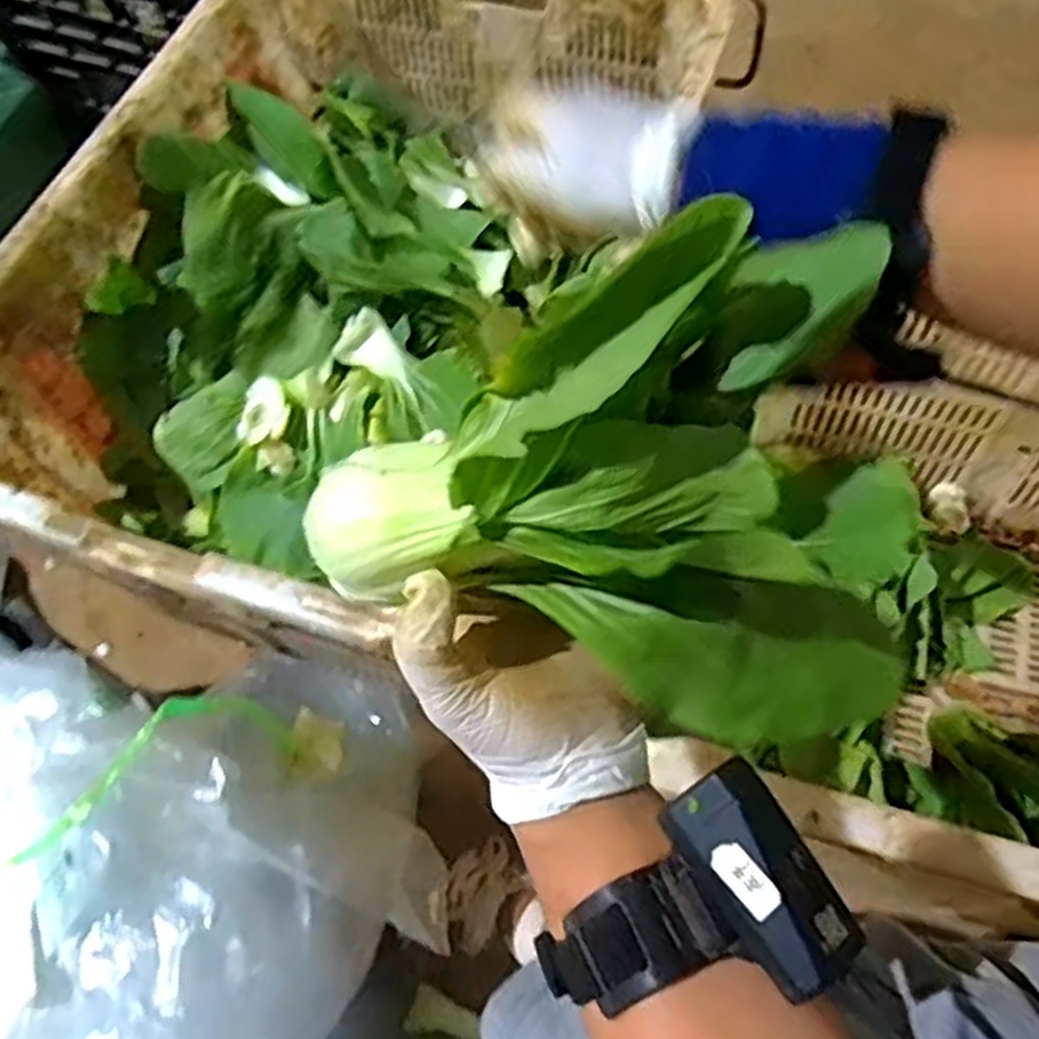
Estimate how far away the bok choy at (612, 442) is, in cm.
29.9
